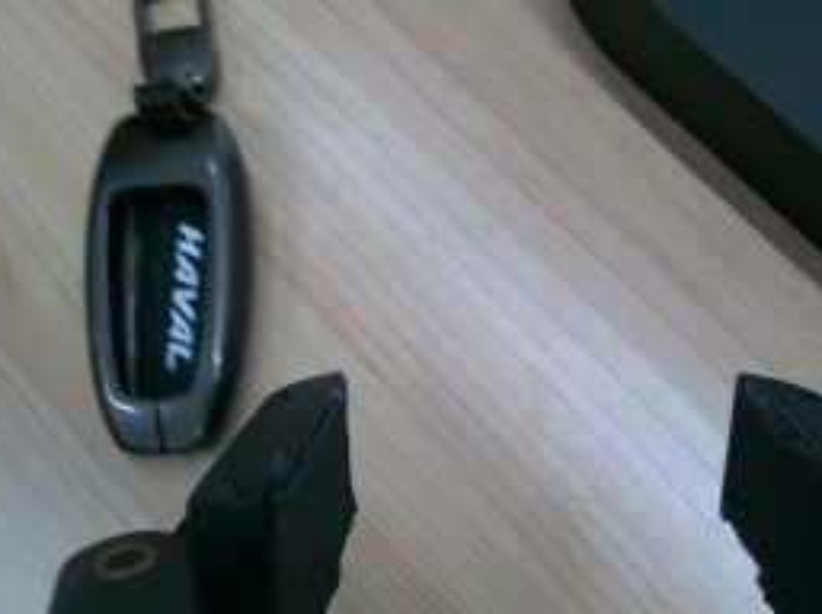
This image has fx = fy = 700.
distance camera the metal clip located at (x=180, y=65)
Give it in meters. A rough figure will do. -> 0.19
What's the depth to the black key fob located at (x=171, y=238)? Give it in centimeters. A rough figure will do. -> 17
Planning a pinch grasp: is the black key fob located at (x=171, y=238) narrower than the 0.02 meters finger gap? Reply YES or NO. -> NO
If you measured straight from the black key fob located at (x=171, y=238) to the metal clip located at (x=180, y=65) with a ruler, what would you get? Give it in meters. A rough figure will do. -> 0.06
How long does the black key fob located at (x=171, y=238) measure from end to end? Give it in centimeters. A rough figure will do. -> 8
